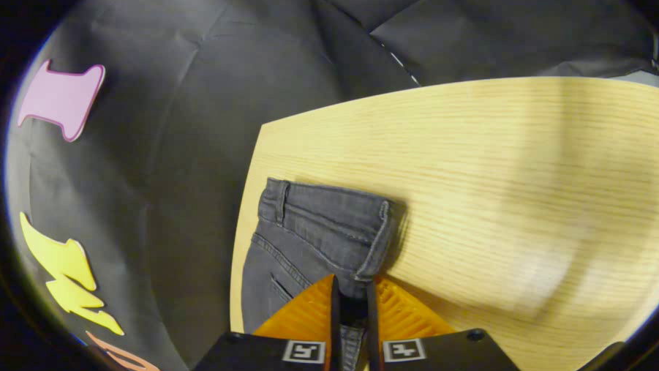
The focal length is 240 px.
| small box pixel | small box not found |
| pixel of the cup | no cup in this image |
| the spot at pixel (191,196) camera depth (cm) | 41.3 |
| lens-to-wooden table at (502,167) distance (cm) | 8.8 |
